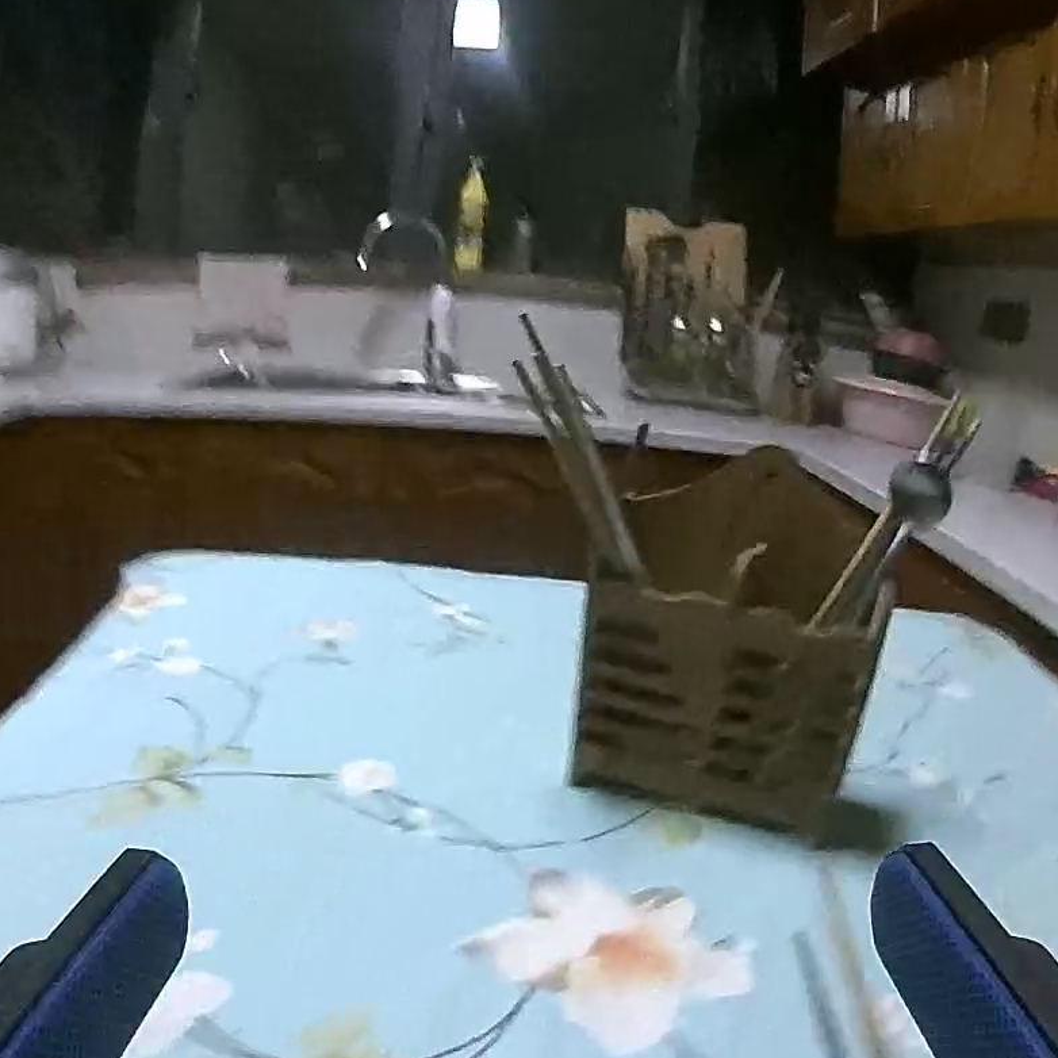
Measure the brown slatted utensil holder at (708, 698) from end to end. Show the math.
Actual size ≈ 19.2 cm
Edges: (691, 807), (774, 448)
Size in the image = √((774 − 691)² + (807 − 448)²) = 368 px
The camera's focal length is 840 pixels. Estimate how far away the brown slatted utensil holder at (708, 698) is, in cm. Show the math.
Depth = focal length × actual size ÷ size in the image = 840 × 19.2 ÷ 368 = 43.8 cm
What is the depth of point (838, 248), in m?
1.917
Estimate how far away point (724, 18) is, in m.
1.745
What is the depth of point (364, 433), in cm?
138.8
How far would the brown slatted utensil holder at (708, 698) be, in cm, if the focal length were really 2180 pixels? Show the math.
Depth = focal length × actual size ÷ size in the image = 2180 × 19.2 ÷ 368 = 113.7 cm
